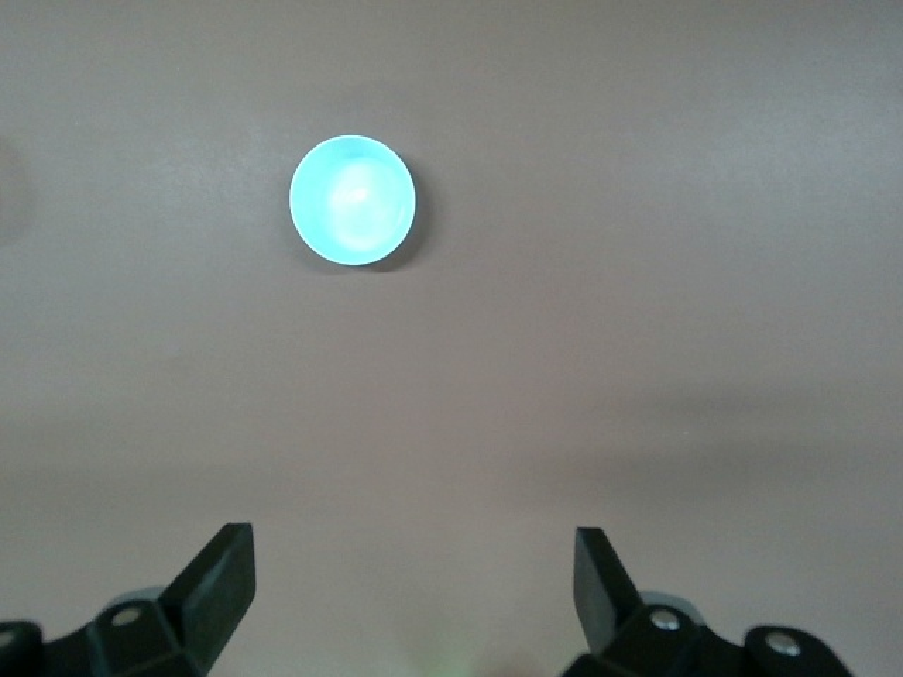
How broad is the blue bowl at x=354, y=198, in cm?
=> Around 12.3 cm.
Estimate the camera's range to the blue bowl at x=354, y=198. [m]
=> Around 0.547 m.
